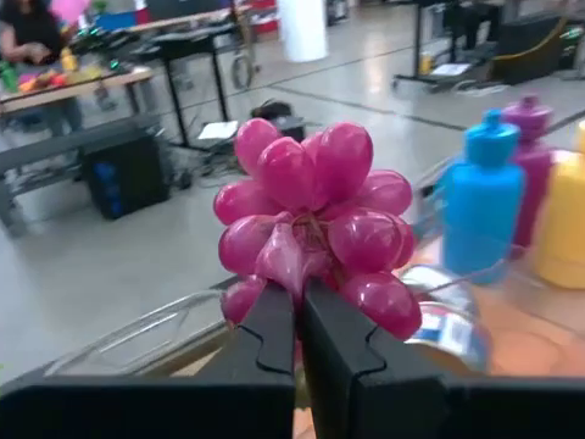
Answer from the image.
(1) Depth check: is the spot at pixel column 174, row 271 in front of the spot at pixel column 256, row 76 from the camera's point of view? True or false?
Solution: true
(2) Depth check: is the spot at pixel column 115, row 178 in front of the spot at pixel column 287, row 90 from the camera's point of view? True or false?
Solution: true
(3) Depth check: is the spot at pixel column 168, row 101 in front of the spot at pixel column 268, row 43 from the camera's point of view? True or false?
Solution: true
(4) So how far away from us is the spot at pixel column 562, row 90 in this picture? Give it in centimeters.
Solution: 365 cm
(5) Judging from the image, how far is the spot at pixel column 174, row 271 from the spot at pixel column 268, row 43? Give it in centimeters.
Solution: 461 cm
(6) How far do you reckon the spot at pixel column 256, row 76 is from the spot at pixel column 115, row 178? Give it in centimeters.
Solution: 317 cm
